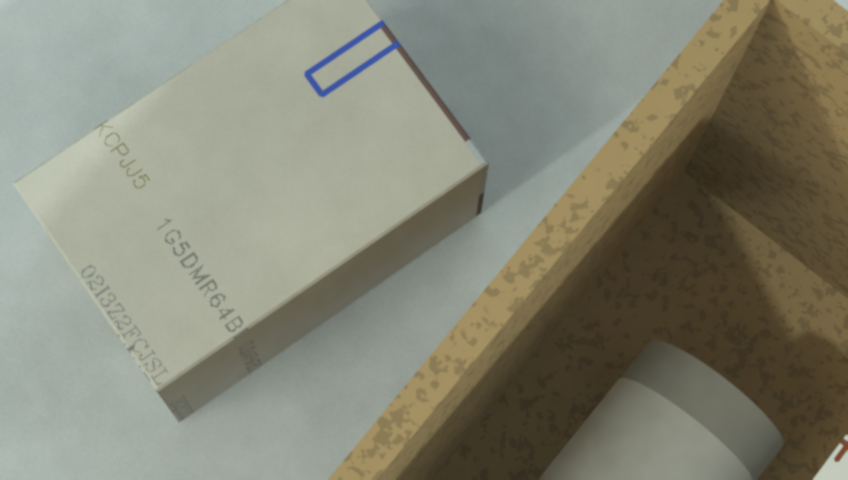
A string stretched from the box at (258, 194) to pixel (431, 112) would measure 5.6 cm.
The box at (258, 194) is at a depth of 61.7 cm.
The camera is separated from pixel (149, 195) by 61.6 cm.
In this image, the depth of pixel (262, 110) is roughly 62.2 cm.
